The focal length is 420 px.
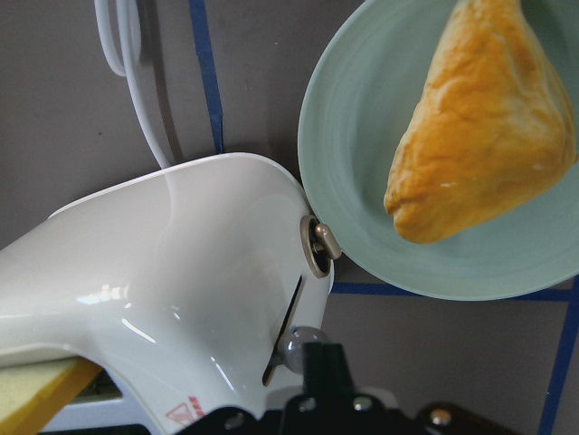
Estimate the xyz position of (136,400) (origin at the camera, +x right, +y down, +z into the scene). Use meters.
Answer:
(-0.068, 0.079, 0.178)

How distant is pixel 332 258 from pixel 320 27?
13.7 centimetres

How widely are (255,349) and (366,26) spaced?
0.171 meters

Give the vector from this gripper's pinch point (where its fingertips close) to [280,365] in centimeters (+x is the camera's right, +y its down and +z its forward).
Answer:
(-1.7, 0.4, 1.9)

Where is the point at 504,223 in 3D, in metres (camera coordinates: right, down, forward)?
(0.133, 0.005, 0.265)

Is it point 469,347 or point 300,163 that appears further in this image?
point 469,347

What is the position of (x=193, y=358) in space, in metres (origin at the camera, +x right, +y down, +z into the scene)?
(-0.038, 0.054, 0.157)

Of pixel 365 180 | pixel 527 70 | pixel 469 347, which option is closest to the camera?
pixel 527 70

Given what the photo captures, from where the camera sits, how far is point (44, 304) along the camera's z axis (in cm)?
16.4

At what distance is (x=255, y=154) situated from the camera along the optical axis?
0.890 ft

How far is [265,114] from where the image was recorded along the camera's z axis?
0.273m

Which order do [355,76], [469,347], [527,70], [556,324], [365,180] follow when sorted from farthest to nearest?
[469,347] > [556,324] > [365,180] > [355,76] > [527,70]

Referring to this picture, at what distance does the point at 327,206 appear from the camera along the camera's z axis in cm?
27.1

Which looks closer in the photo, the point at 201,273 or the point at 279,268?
the point at 201,273

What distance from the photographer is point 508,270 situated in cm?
26.9

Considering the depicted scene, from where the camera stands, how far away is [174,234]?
0.190 m

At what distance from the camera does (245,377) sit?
16.4 centimetres

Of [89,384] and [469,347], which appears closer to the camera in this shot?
[89,384]

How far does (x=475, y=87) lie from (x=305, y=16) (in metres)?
0.106

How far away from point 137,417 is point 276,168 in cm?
15.5

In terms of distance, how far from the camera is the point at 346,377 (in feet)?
0.431

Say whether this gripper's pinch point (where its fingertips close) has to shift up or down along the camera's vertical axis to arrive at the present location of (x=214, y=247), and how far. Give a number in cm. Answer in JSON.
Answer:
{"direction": "up", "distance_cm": 4.5}

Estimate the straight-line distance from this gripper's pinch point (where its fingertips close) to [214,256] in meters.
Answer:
0.065

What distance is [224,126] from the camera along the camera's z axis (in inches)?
11.12

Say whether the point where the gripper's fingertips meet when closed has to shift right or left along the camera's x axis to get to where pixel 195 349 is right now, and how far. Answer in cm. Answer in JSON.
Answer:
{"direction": "left", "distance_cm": 4.8}

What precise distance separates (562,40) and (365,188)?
0.133 meters

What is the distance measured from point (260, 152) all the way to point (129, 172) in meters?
0.105
